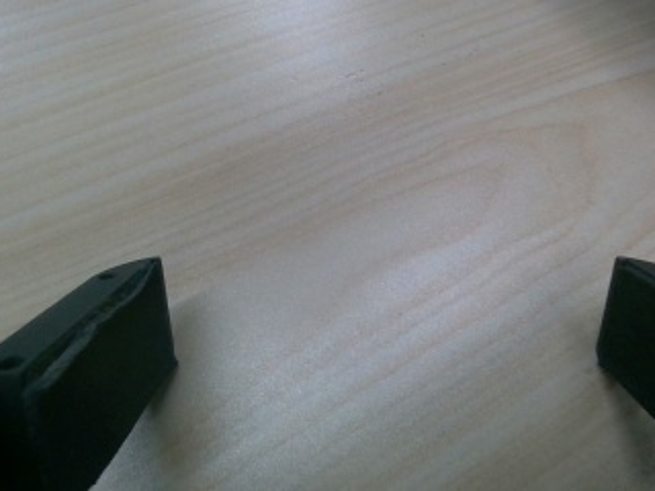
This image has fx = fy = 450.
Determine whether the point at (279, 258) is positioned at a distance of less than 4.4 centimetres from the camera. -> Nope.
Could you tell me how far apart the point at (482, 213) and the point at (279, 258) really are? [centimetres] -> 5.2 centimetres.
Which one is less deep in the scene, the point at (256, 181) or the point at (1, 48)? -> The point at (256, 181).
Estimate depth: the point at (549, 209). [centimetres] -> 11.2 centimetres.
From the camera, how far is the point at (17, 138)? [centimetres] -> 12.7 centimetres.
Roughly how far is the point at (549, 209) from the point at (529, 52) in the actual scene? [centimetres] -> 6.0 centimetres.
